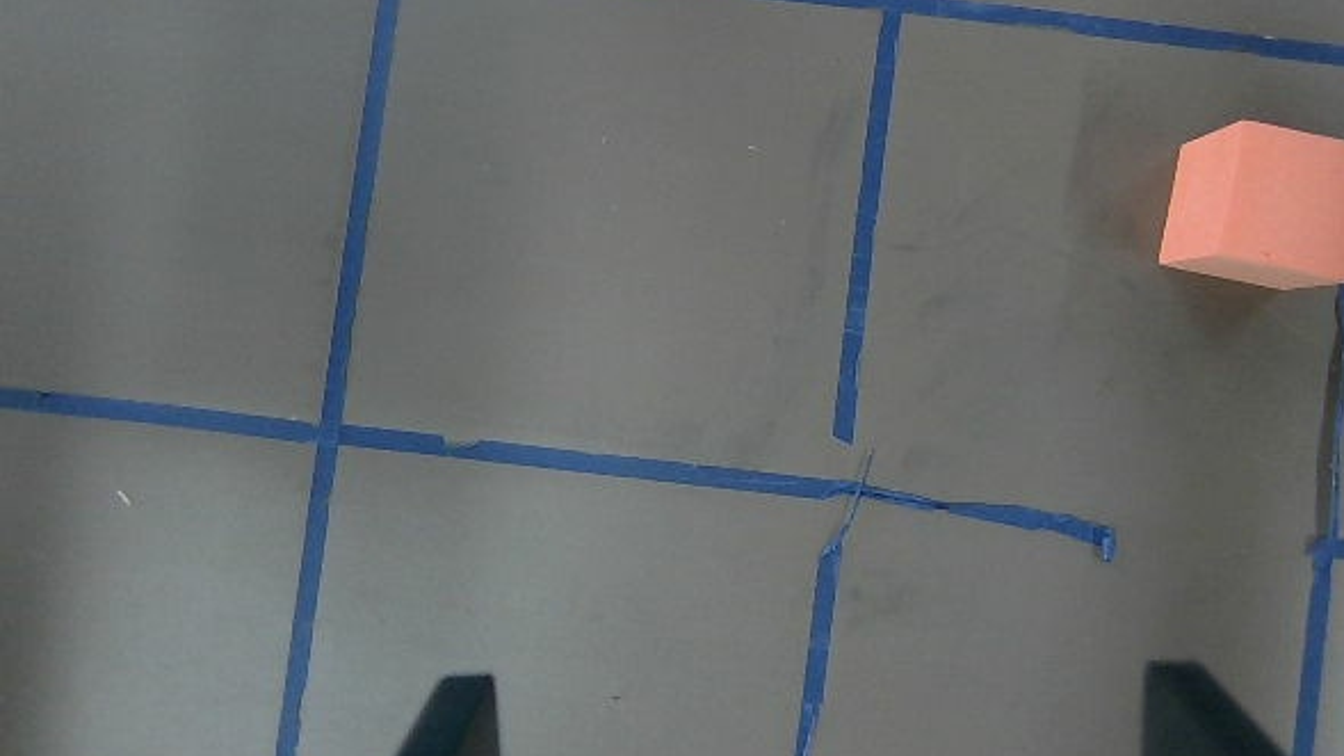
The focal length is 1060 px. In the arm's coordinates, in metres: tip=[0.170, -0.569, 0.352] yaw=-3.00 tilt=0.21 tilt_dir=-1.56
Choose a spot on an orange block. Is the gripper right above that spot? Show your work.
Orange block: at (1265, 211)
Spot straight below the gripper: (749, 508)
Error right in the image ≈ 0.221 m
Error up in the image ≈ 0.126 m
Image right, in the arm's axes = (cos(yaw), sin(yaw)) = (cos(-3.00), sin(-3.00)) = (-0.990, -0.141)
Image up, in the arm's axes = (-sin(yaw), cos(yaw)) = (0.141, -0.990)
Move = error right × image right + error up × image up = 0.221 × (-0.990, -0.141) + 0.126 × (0.141, -0.990) = (-0.201, -0.156) m
Goal = tip + move = (0.170, -0.569) + (-0.201, -0.156) = (-0.031, -0.725) m
Distance to move = √((-0.201)² + (-0.156)²) = 0.254 m
Lined up (within 0.02 m)? 0.254 ≥ 0.02, so no
